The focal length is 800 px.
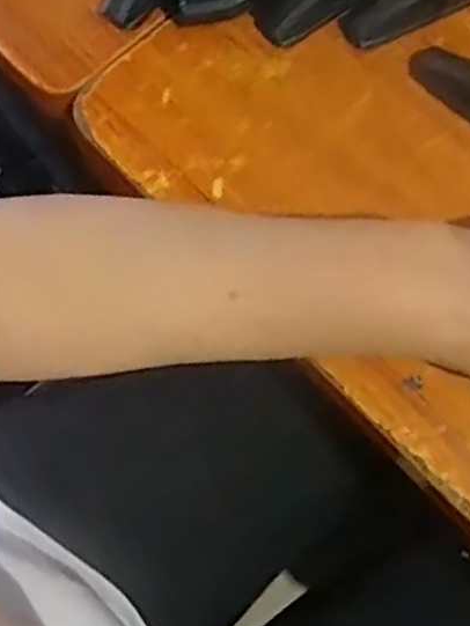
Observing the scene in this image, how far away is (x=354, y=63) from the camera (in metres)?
0.38

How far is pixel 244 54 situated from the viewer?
376 millimetres

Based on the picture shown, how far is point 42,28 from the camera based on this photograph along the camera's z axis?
0.39 meters

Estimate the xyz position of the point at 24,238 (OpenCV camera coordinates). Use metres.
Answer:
(-0.079, -0.028, 0.302)

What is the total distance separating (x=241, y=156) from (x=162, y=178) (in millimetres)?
37

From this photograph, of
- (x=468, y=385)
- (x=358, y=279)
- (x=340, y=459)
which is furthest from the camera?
(x=340, y=459)

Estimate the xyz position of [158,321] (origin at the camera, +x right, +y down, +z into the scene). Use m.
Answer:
(-0.029, 0.003, 0.300)

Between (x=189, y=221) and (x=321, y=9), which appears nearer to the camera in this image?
(x=189, y=221)

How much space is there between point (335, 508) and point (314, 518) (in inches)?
0.54

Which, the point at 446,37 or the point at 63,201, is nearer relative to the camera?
the point at 63,201

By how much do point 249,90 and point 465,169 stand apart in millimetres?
107

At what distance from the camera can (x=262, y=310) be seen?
0.30 metres

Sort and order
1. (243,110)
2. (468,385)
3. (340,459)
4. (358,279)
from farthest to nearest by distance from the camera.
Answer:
(340,459) → (243,110) → (468,385) → (358,279)

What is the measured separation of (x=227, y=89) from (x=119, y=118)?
52 mm

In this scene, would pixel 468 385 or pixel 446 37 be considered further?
pixel 446 37

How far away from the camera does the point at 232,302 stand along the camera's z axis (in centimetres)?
29.7

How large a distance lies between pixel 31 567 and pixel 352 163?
23.8 cm

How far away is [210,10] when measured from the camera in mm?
368

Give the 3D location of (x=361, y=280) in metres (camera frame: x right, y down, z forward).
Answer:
(0.047, -0.012, 0.291)

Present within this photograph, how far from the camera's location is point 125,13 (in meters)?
0.38

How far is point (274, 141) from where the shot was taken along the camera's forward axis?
1.193 feet

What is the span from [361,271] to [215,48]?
152mm

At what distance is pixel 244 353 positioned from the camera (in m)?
0.31
